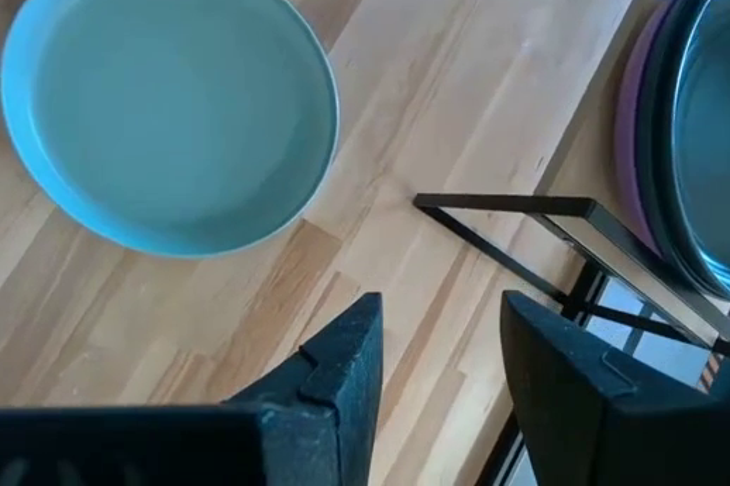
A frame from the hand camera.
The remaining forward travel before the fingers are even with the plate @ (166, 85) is 20.7 cm.
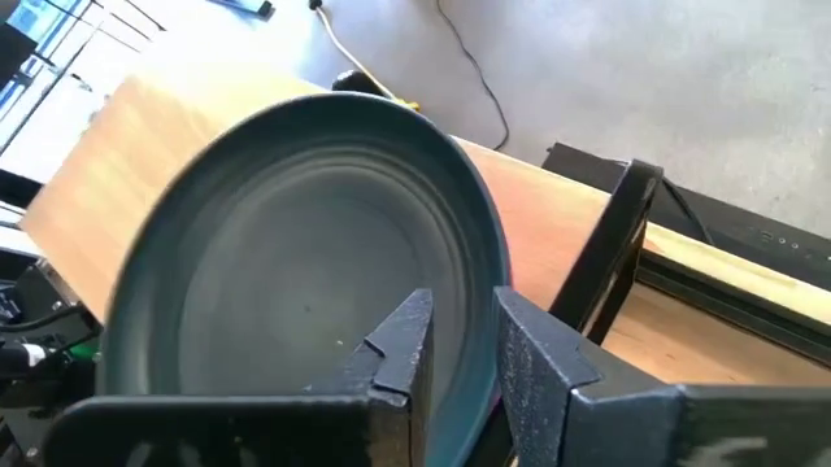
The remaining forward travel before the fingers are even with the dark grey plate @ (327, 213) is 9.1 cm.
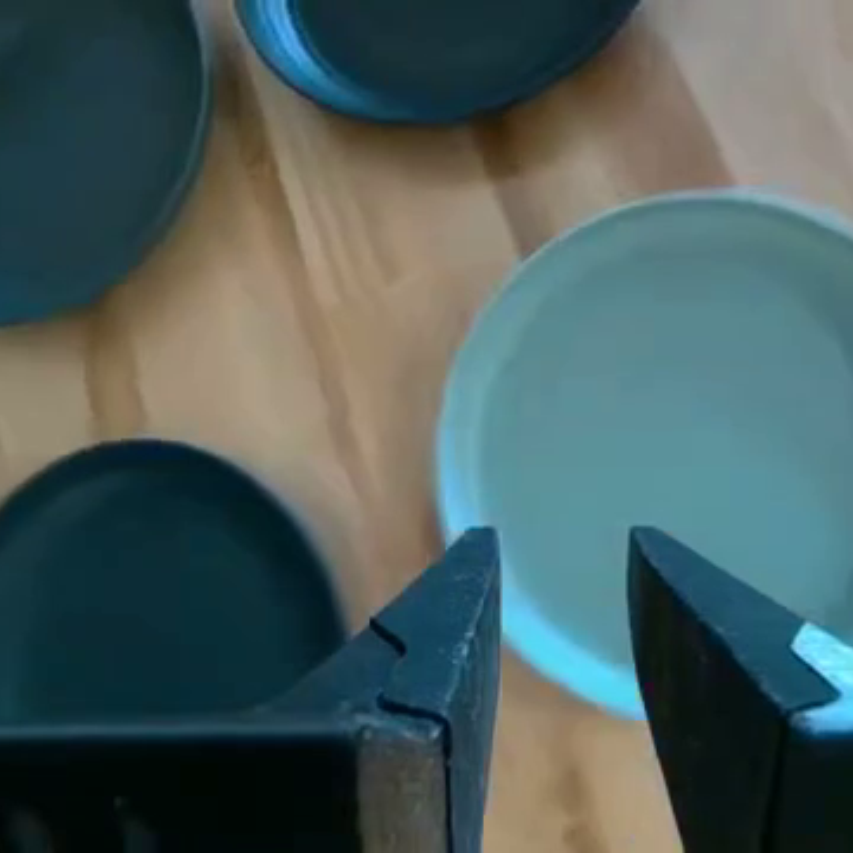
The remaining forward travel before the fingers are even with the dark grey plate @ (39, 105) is 32.0 cm.
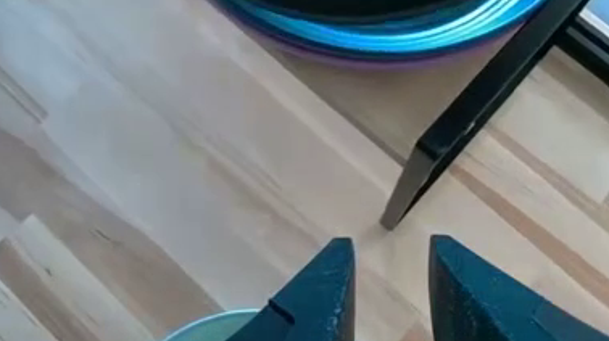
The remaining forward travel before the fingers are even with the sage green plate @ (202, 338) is 18.1 cm.
